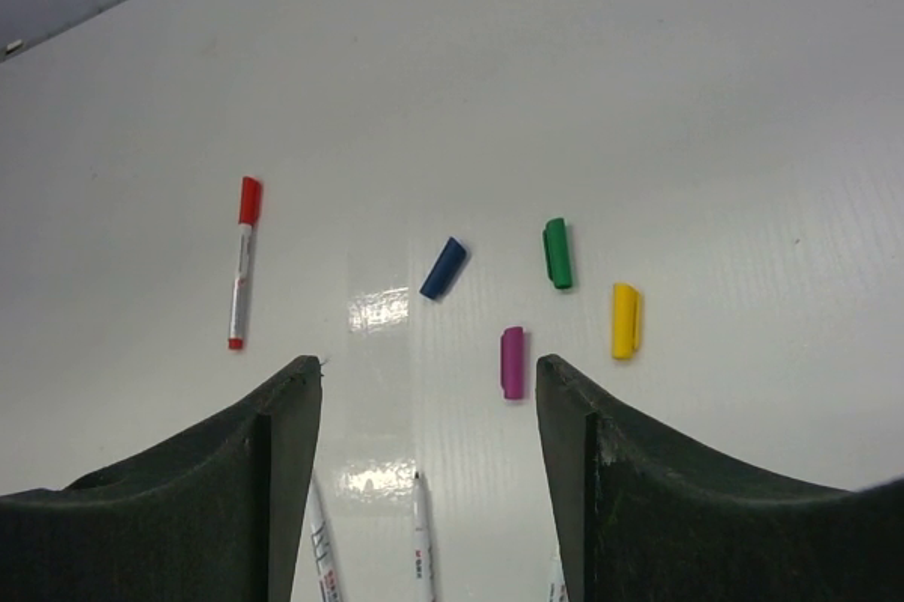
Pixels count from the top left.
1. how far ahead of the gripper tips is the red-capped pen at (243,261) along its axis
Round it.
24cm forward.
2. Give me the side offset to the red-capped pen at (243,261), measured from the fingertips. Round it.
It comes to 15cm left.
